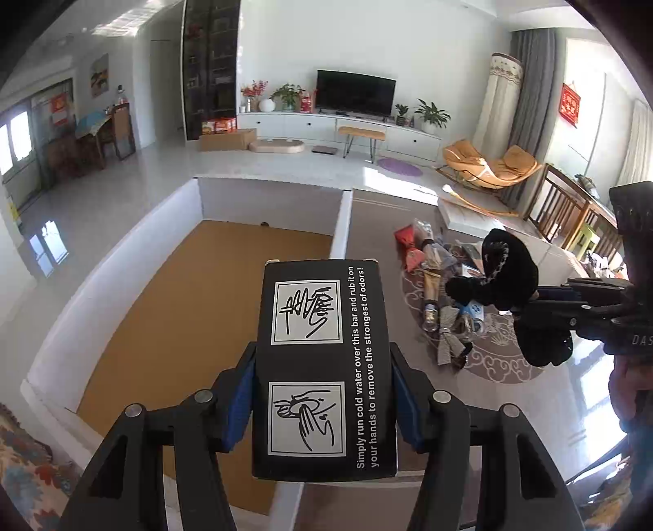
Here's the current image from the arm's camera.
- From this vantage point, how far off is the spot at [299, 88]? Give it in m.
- 2.25 m
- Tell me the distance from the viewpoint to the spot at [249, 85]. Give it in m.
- 2.23 m
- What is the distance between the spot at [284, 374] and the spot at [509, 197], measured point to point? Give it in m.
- 3.01 m
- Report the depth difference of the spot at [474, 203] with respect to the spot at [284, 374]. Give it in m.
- 1.85 m
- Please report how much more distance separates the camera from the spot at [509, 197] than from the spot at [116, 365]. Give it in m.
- 1.80 m
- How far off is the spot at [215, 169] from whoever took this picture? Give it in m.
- 2.09 m
